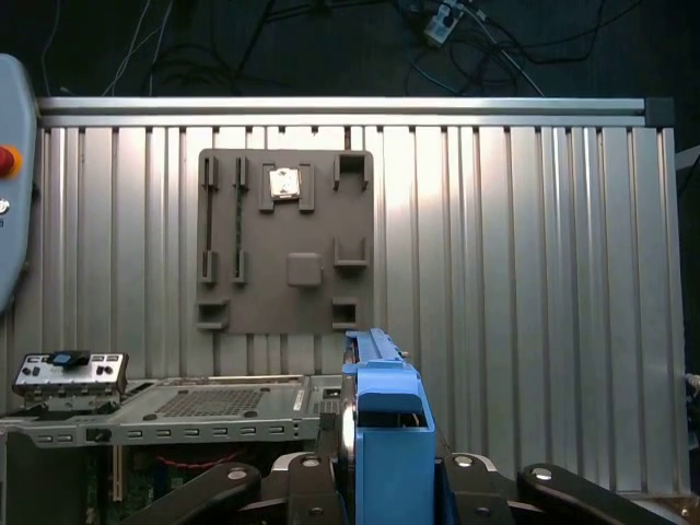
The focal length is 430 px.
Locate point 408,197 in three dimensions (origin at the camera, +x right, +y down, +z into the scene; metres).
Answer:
(0.072, -0.086, 0.530)

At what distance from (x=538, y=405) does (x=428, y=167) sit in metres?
0.321

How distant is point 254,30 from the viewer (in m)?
1.376

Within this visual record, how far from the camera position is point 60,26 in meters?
1.363

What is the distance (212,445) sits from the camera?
0.347 m

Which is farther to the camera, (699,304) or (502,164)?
(699,304)

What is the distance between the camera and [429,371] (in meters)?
0.521

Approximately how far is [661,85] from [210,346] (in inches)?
65.76

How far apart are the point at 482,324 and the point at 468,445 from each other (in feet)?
0.482

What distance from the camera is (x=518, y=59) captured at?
1.421 metres

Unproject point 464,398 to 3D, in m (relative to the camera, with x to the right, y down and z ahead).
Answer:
(0.138, 0.158, 0.521)

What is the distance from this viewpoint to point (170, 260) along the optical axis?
0.513m

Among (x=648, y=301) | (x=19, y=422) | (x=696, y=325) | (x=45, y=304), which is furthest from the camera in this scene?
(x=696, y=325)

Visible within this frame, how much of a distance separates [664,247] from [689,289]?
108.0 cm

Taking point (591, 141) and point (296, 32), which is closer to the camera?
point (591, 141)

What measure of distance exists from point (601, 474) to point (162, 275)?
585 millimetres

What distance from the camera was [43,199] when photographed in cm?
50.8

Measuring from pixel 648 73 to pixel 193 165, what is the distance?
1586mm

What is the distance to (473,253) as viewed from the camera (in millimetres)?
530

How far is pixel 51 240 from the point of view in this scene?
0.507 meters

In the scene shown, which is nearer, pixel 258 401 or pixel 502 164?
pixel 258 401

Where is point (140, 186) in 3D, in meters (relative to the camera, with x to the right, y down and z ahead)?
(-0.251, -0.098, 0.515)

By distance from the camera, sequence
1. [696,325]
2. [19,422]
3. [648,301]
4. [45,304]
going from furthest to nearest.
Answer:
[696,325], [648,301], [45,304], [19,422]
